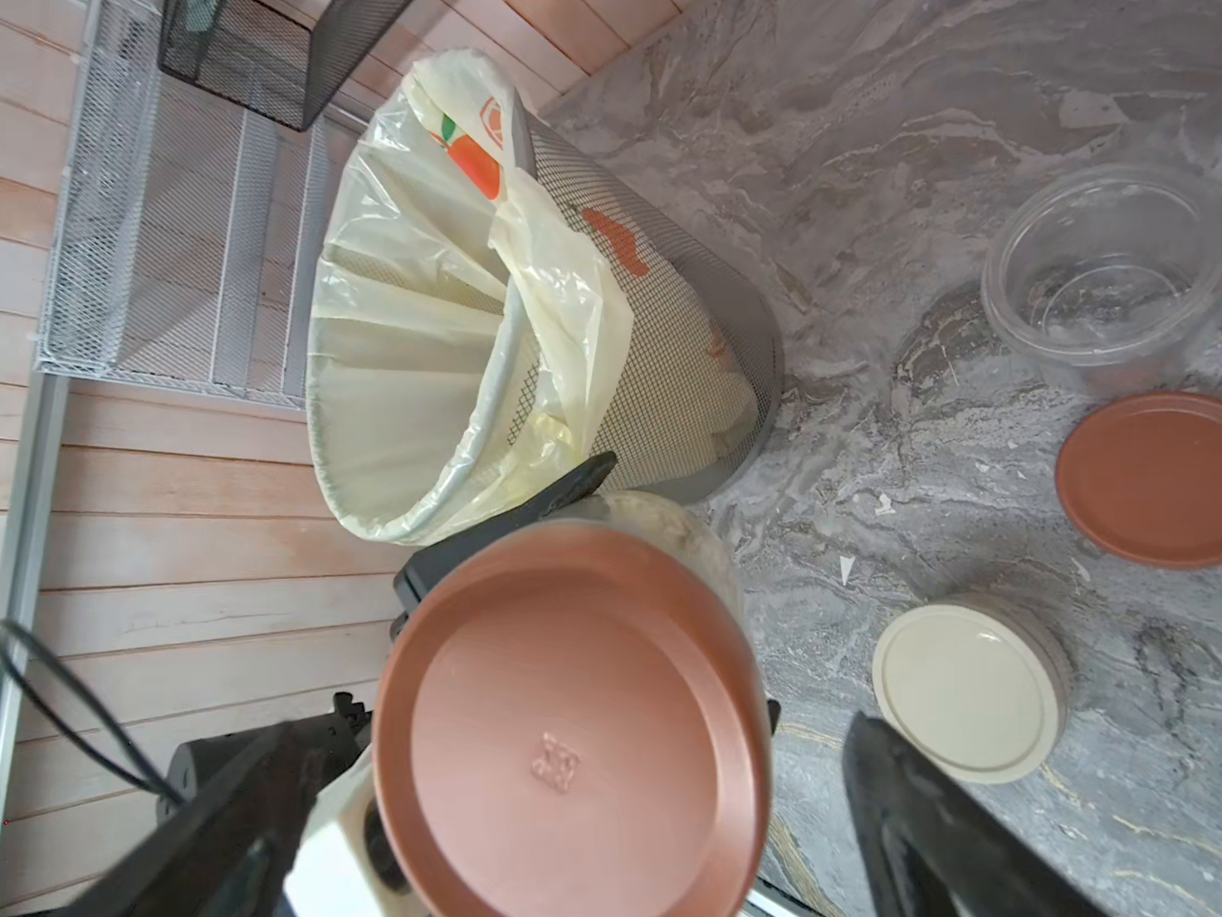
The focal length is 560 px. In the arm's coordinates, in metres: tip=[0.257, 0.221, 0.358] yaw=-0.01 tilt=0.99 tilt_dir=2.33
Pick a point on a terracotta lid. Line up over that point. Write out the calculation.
Terracotta lid: at (569, 739)
Where the gripper would land: (638, 737)
Offset right in the image ~ -0.012 m
Offset up in the image ~ -0.002 m
Image right, in the arm's axes = (cos(yaw), sin(yaw)) = (cos(-0.01), sin(-0.01)) = (1.000, -0.010)
Image up, in the arm's axes = (-sin(yaw), cos(yaw)) = (0.010, 1.000)
Move = offset right * image right + offset up * image up = -0.012 * (1.000, -0.010) + (-0.002) * (0.010, 1.000) = (-0.012, -0.002) m
New position = tip + move = (0.257, 0.221) + (-0.012, -0.002) = (0.245, 0.219) m
Length of the move = sqrt((-0.012)**2 + (-0.002)**2) = 0.012 m
Lined up already (within 0.02 m)? 0.012 < 0.02, so yes
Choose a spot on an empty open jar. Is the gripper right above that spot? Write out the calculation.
Empty open jar: at (1112, 282)
Where the gripper would land: (638, 737)
Offset right in the image ~ 0.063 m
Offset up in the image ~ 0.173 m
Image right, in the arm's axes = (cos(yaw), sin(yaw)) = (cos(-0.01), sin(-0.01)) = (1.000, -0.010)
Image up, in the arm's axes = (-sin(yaw), cos(yaw)) = (0.010, 1.000)
Move = offset right * image right + offset up * image up = 0.063 * (1.000, -0.010) + 0.173 * (0.010, 1.000) = (0.065, 0.172) m
New position = tip + move = (0.257, 0.221) + (0.065, 0.172) = (0.322, 0.393) m
Length of the move = sqrt(0.065**2 + 0.172**2) = 0.184 m
Lined up (within 0.02 m)? 0.184 >= 0.02, so no
